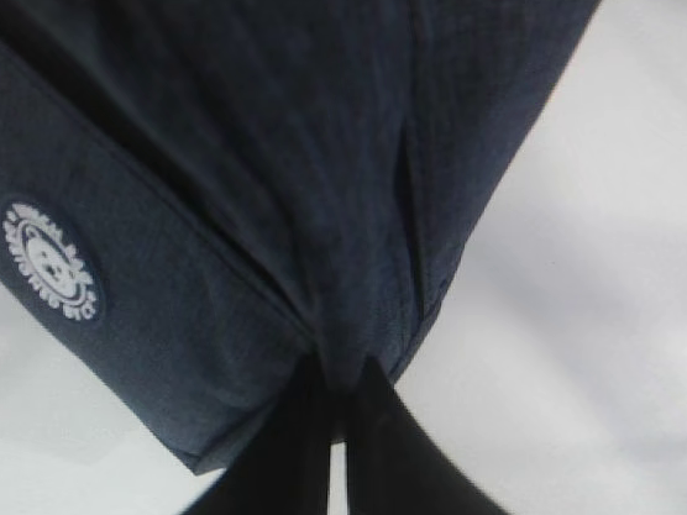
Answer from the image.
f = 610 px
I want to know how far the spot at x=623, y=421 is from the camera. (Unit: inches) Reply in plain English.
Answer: 11.0 inches from the camera.
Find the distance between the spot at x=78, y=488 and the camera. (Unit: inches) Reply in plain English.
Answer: That's 8.6 inches.
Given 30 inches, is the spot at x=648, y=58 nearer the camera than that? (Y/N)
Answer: Y
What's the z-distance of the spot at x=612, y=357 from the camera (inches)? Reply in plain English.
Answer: Somewhere near 11.2 inches.
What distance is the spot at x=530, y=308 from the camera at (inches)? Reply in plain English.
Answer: 11.0 inches, roughly.
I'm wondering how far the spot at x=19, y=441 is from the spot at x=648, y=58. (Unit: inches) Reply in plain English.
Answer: It's about 13.5 inches.
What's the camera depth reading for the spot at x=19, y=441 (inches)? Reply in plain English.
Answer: Its depth is about 8.5 inches.
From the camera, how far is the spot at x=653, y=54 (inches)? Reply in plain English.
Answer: The depth is 12.9 inches.
